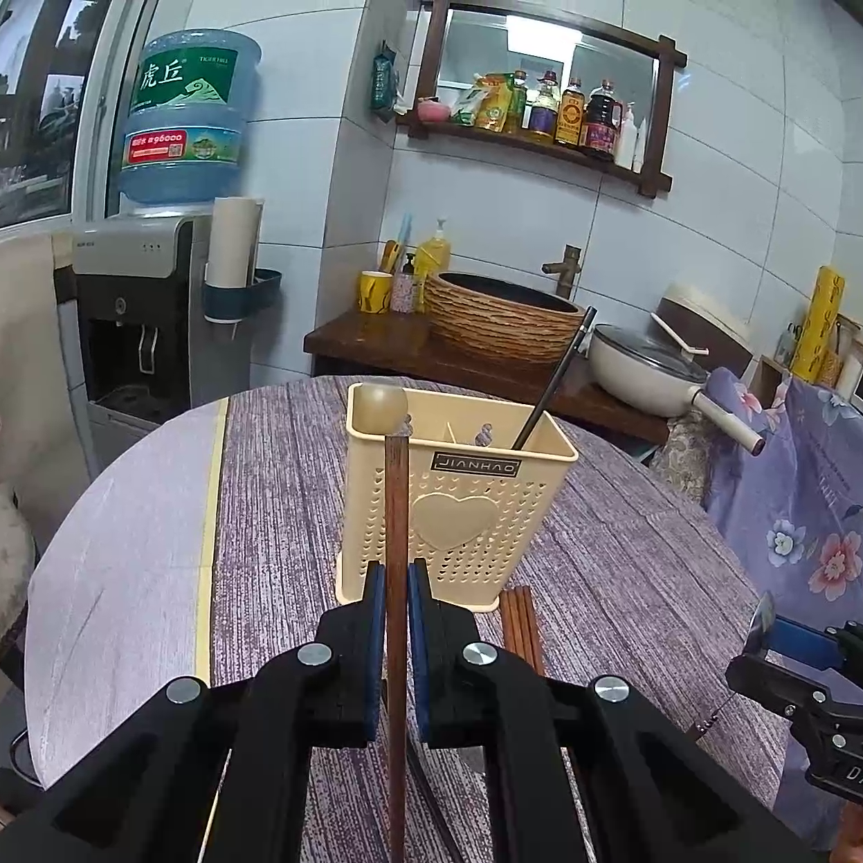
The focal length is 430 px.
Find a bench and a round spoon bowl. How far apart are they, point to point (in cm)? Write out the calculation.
Bench: at (638, 553), depth ≈ 41.2 cm
Round spoon bowl: at (383, 405), depth ≈ 28.3 cm
Gap across the image ≈ 31.1 cm
Depth gap = 41.2 − 28.3 = 12.9 cm
Distance = √(gap across the image² + depth gap²) = √(31.1² + 12.9²) = 33.7 cm
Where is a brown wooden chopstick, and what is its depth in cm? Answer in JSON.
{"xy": [396, 513], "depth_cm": 11.5}
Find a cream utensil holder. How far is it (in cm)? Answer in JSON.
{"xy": [457, 497], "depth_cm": 25.4}
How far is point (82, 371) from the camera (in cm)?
76.3
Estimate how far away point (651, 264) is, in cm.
95.7
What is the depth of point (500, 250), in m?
1.060
